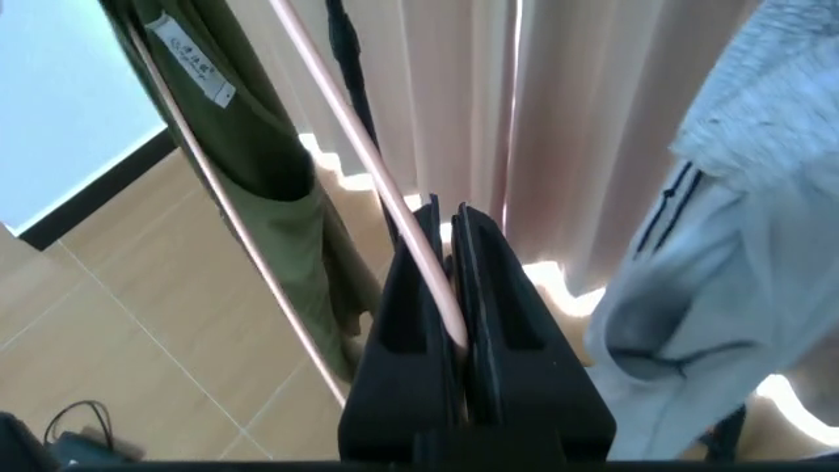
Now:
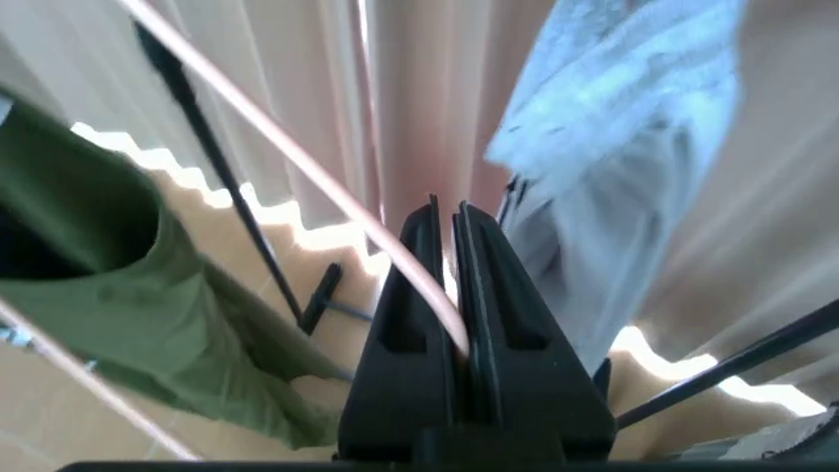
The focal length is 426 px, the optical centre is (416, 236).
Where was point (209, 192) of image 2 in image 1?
[345, 177]
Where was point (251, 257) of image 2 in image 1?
[375, 241]
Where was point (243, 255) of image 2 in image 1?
[368, 238]
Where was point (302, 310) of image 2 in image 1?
hidden
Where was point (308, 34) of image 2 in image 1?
[462, 34]
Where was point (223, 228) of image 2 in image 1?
[354, 212]
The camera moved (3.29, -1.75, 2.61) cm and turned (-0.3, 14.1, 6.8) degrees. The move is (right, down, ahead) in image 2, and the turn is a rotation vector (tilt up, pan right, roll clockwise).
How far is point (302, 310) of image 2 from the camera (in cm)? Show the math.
Same point in image 1: hidden, so can't triangulate
Depth by eye ≈ 107.6 cm
